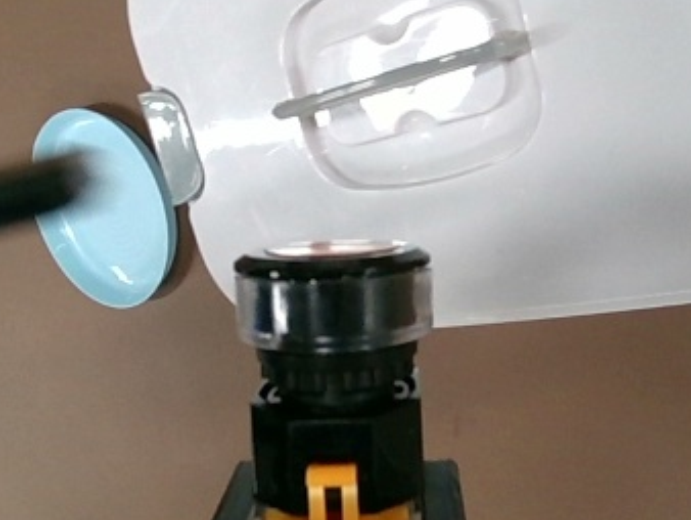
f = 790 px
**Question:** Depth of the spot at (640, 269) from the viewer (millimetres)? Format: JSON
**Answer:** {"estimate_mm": 316}

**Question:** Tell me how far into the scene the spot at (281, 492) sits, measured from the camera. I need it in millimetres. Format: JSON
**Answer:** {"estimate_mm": 130}

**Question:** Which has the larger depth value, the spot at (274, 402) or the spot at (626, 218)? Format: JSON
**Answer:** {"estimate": "spot at (626, 218)"}

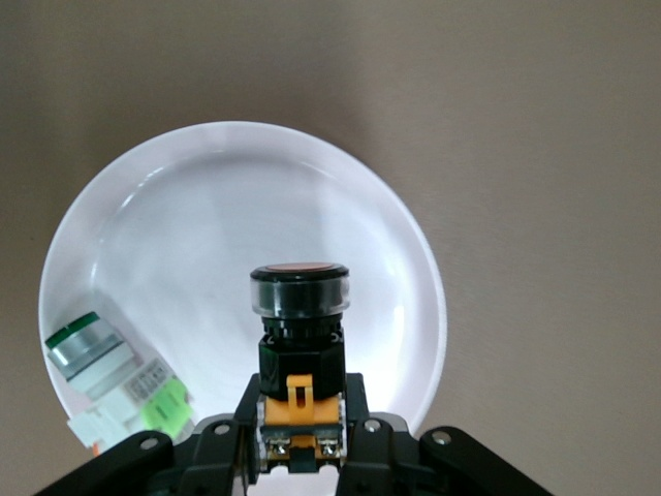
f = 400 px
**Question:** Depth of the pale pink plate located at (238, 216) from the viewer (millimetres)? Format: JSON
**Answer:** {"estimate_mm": 184}

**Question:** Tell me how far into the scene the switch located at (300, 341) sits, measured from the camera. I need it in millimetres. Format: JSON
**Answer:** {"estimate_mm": 130}

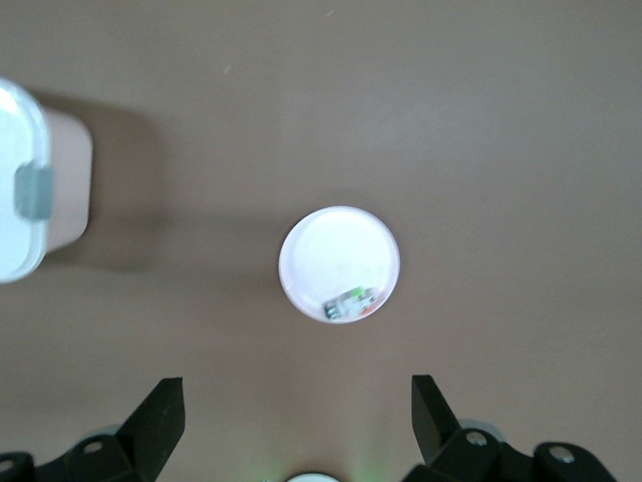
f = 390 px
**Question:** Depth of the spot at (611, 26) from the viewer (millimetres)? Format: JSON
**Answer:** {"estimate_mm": 545}

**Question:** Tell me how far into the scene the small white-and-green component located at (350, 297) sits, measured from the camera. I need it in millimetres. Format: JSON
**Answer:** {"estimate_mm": 603}

